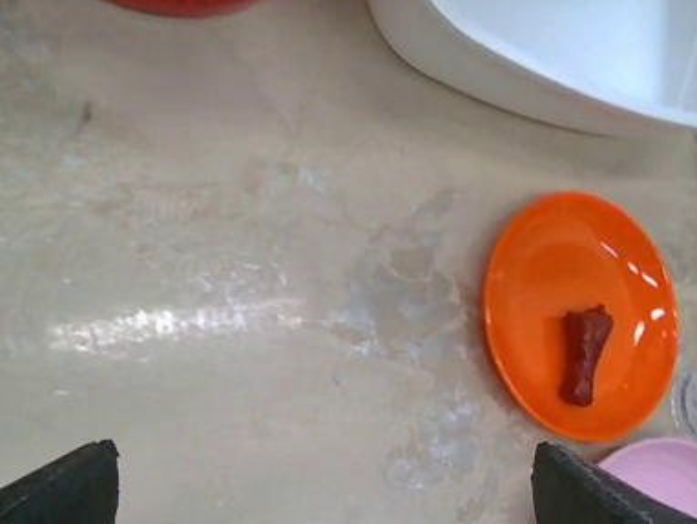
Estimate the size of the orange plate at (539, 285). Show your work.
Physical size ≈ 15.1 cm
Opposite edges: (581, 194), (581, 440)
Size in pixels = 440 − 194 = 246 px
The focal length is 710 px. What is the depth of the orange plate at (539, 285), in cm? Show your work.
Distance from the camera = focal length × physical size / size in pixels = 710 × 15.1 / 246 = 43.6 cm
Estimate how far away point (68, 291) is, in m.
0.324
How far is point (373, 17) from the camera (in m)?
0.397
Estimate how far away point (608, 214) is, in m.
0.448
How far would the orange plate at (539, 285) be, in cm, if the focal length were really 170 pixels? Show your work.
Distance from the camera = focal length × physical size / size in pixels = 170 × 15.1 / 246 = 10.4 cm
